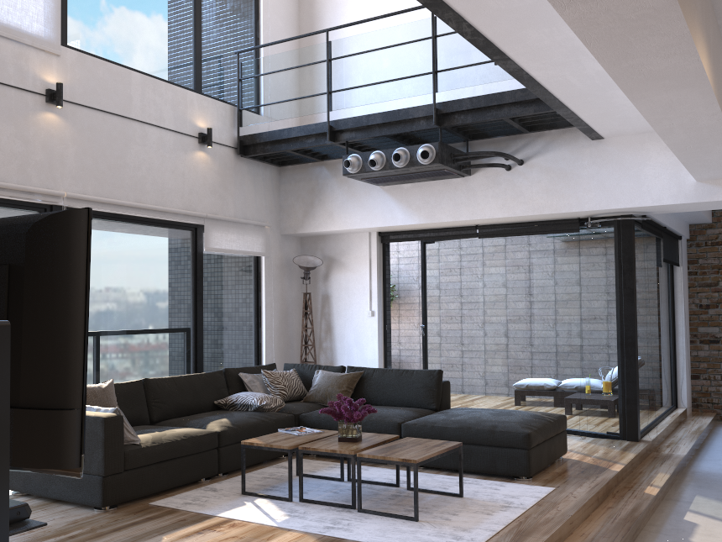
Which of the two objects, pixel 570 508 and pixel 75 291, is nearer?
pixel 75 291

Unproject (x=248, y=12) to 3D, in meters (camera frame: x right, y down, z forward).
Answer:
(-1.21, -2.76, 7.95)

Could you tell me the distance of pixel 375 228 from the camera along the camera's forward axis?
768 centimetres

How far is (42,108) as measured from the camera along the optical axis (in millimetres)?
5591

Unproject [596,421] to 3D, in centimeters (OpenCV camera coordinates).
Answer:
(222, 142, 707)

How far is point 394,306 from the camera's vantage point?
11499 mm

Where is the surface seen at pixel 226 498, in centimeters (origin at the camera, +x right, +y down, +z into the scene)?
(-87, 147, 477)

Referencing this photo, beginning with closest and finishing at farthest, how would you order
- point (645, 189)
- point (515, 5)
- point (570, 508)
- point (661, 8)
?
point (661, 8), point (515, 5), point (570, 508), point (645, 189)

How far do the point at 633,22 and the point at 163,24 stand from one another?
5200 millimetres

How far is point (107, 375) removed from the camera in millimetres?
6140

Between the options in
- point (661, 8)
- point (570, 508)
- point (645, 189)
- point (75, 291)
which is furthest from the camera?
point (645, 189)

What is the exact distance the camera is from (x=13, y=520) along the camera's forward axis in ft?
7.61

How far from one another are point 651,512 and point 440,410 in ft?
6.22

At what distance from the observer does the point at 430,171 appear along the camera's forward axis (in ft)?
22.3

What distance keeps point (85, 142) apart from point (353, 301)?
337cm

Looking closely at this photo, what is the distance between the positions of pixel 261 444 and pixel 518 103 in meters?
3.45

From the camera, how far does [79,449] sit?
6.68 feet

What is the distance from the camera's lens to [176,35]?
6985 millimetres

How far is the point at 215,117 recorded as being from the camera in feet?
24.0

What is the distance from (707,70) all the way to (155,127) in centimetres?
471

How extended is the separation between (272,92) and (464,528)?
4.80 m

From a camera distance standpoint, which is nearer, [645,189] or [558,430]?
[558,430]

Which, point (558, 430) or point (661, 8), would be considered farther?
point (558, 430)
